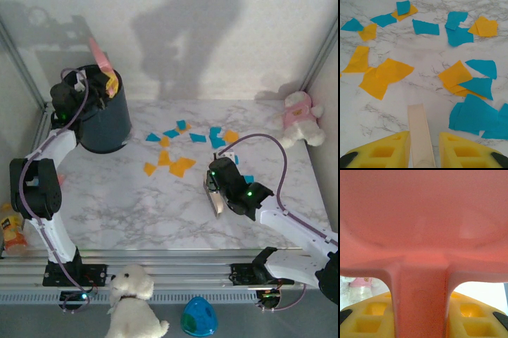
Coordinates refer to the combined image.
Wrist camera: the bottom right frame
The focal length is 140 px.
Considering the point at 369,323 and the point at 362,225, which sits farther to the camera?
the point at 362,225

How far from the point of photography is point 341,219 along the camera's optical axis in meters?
0.083

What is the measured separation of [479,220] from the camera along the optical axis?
0.256 feet

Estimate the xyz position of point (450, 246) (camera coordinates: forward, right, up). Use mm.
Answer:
(82, 16, 4)

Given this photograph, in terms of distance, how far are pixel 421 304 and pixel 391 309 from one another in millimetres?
18

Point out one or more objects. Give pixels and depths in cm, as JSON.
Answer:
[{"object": "pan", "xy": [421, 216], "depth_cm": 8.0}]

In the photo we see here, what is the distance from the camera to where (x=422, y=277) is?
6.5cm

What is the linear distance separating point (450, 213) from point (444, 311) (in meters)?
0.052

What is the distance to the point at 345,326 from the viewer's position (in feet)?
0.198

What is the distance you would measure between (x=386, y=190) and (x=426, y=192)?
0.076 ft

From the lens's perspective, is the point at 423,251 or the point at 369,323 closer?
the point at 369,323

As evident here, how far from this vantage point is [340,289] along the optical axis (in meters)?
0.635

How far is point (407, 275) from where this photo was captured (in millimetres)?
65

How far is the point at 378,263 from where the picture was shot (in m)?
0.068

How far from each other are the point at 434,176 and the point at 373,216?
0.042m

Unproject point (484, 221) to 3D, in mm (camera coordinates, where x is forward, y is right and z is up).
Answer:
(78, 34, 18)

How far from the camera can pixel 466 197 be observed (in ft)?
0.246
